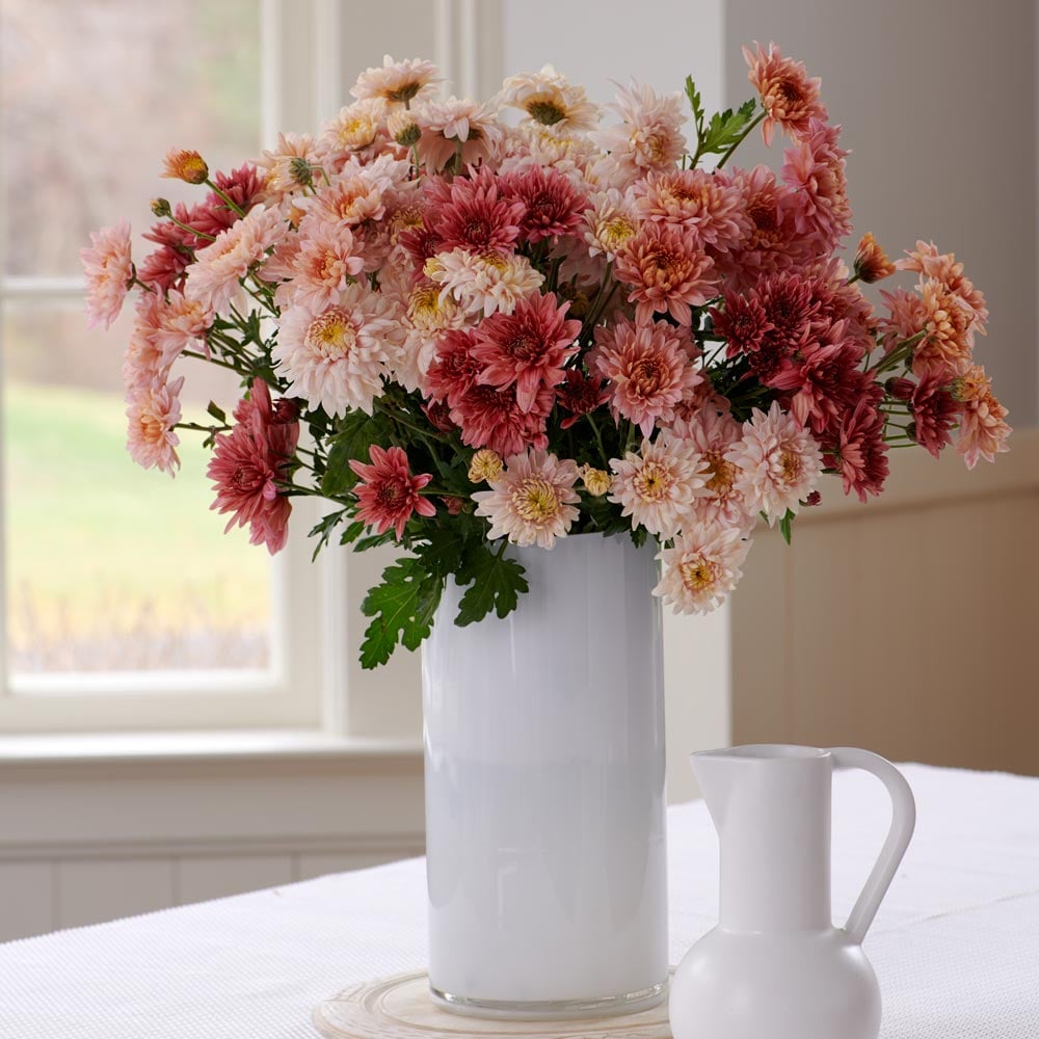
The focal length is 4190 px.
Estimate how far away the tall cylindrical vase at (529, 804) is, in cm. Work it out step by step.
Endpoints: (559, 539), (566, 1014)
True size ≈ 27.0 cm
Apparent size = √((566 - 559)² + (1014 - 539)²) = 475 px
Depth = focal length × true size / apparent size = 4190 × 27.0 / 475 = 238.2 cm
